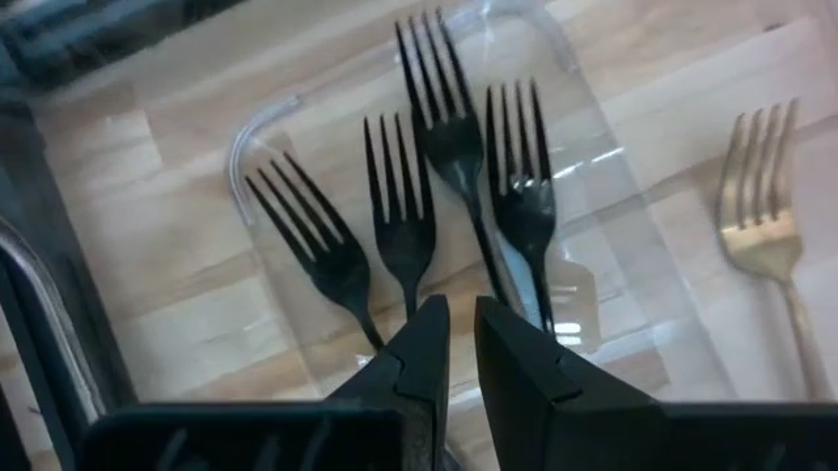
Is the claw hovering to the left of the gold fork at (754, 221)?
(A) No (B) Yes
B

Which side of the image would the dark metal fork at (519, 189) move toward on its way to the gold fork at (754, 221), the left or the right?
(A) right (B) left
A

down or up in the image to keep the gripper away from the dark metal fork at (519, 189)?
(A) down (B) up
A

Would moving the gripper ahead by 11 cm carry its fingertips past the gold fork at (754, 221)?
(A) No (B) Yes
B

